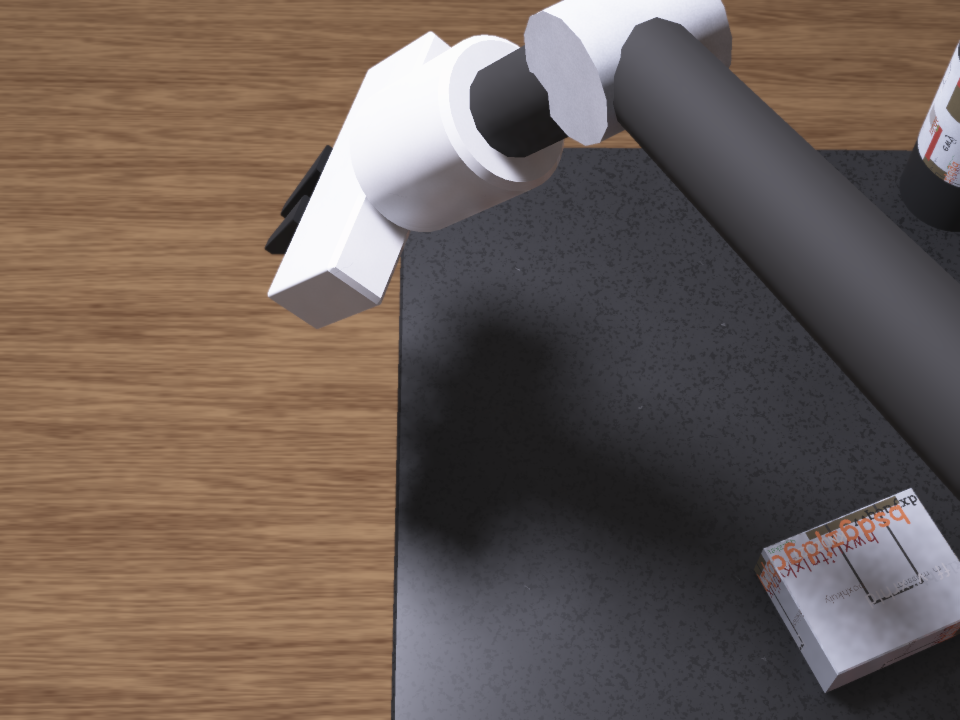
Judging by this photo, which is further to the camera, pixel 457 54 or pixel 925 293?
pixel 457 54

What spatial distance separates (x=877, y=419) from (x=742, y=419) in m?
0.075

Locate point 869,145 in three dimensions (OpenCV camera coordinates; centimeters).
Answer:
(57.4, -31.6, 211.3)

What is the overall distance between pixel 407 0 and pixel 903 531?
168.8 cm

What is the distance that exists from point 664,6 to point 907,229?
0.402 meters

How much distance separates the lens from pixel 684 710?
0.697 meters

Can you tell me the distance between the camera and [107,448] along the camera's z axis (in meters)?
1.813

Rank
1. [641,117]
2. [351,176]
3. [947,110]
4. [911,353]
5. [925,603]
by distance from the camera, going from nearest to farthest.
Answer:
[911,353] → [641,117] → [351,176] → [925,603] → [947,110]

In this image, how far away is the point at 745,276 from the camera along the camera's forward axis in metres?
0.835

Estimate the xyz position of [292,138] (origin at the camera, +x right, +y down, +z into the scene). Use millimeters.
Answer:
(-273, -323, 2090)

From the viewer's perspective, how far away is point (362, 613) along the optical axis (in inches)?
67.17

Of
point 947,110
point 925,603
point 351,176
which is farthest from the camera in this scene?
point 947,110

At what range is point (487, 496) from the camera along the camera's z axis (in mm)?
755

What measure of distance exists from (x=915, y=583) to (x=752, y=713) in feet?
0.338

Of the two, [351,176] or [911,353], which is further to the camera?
[351,176]

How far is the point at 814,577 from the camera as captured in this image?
0.706 meters

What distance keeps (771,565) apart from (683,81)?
0.318m

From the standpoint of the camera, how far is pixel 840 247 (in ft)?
1.321

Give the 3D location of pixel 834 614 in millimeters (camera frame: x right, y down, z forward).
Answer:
(172, 124, 696)

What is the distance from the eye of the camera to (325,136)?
2094 mm

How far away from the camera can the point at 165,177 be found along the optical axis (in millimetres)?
2045

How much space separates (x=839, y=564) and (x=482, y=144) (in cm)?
29.4

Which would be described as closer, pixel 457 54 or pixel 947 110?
pixel 457 54
